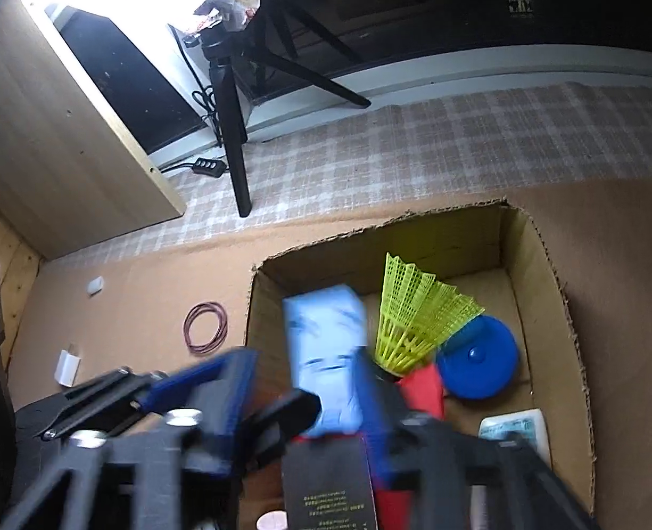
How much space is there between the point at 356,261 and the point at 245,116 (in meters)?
0.306

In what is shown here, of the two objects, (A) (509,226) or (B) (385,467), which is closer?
(B) (385,467)

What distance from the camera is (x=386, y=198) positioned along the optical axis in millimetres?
276

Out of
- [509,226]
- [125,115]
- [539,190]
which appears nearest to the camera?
[509,226]

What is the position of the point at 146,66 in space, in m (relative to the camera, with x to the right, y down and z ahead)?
(-0.241, -0.277, 0.342)

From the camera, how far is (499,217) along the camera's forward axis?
0.167 meters

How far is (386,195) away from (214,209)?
0.210 metres

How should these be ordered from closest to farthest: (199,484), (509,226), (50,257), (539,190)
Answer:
(199,484), (509,226), (539,190), (50,257)

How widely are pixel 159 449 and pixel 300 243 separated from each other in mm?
237

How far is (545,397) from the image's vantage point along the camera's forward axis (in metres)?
0.140

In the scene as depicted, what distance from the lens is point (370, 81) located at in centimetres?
35.2

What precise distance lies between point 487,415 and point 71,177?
0.555m

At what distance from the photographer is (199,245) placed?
0.343m

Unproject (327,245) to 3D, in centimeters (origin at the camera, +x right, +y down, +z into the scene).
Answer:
(0.1, -1.2, 19.6)

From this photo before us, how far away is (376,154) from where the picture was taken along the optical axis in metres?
0.309

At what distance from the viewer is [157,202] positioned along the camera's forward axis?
1.263ft

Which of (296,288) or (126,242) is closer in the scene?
(296,288)

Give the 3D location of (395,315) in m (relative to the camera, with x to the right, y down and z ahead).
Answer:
(0.037, 0.027, 0.170)

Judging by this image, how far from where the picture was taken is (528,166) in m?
0.234

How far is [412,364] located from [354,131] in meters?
0.264

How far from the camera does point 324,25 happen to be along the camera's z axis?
0.310m

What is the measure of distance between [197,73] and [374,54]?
0.216 meters

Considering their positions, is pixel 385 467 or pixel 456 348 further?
pixel 456 348
